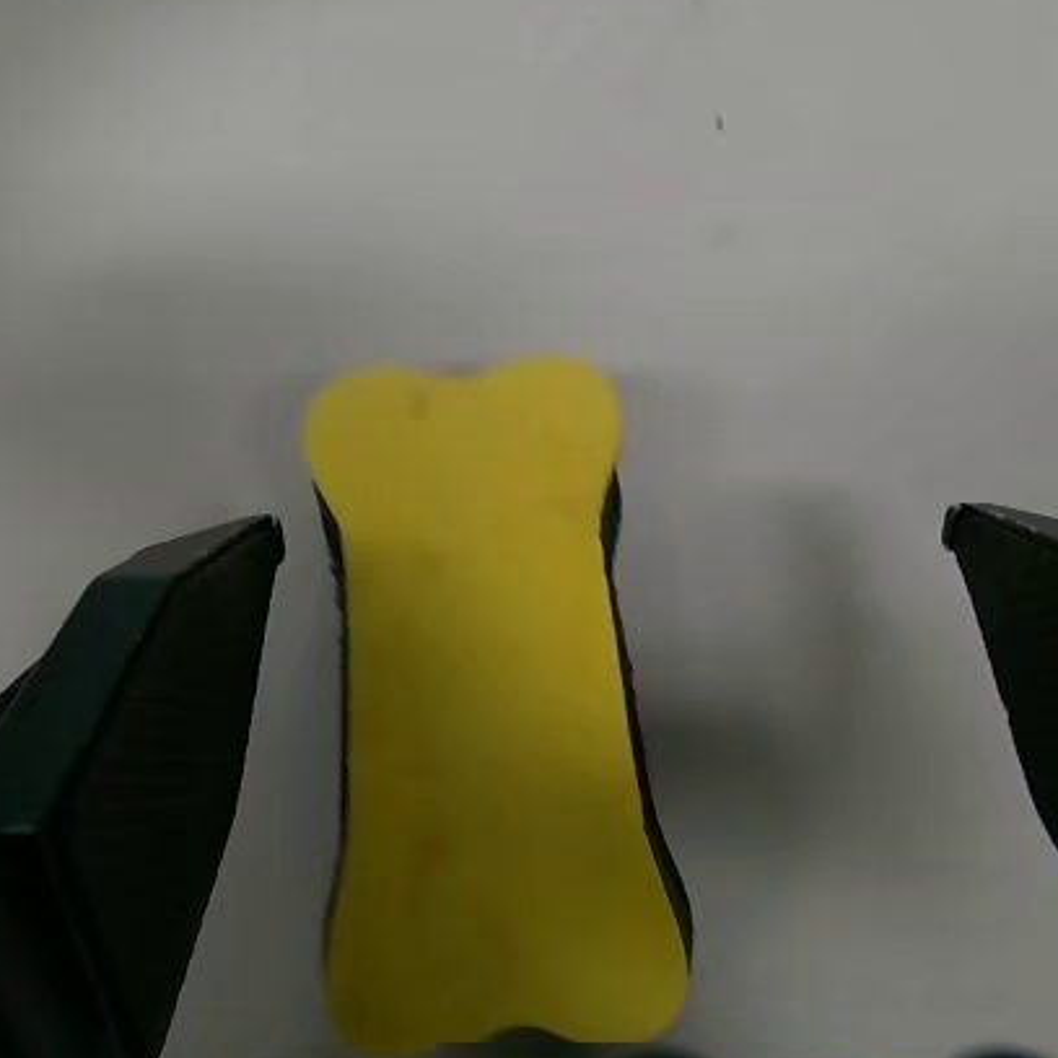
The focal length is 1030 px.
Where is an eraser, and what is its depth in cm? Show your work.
Location: (491, 698)
Opposite edges: (476, 373), (512, 1028)
Size in pixels = √((512 - 476)² + (1028 - 373)²) = 656 px
Physical size ≈ 6.8 cm
Distance = focal length · physical size / size in pixels = 1030 · 6.8 / 656 = 10.7 cm
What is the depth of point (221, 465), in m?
0.131
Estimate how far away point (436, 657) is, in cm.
10.4
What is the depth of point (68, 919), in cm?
6.1
